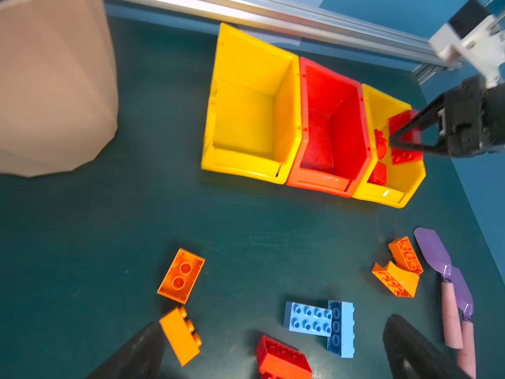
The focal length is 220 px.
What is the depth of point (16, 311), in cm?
20.3
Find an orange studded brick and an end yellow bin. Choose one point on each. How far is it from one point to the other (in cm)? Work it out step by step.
Orange studded brick: at (181, 335), depth ≈ 22.1 cm
End yellow bin: at (394, 191), depth ≈ 37.9 cm
Gap in the image plane ≈ 34.0 cm
Depth gap = 37.9 − 22.1 = 15.8 cm
Total distance = √(gap in the image plane² + depth gap²) = √(34.0² + 15.8²) = 37.5 cm
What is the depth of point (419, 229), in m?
0.442
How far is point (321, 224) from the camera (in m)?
0.361
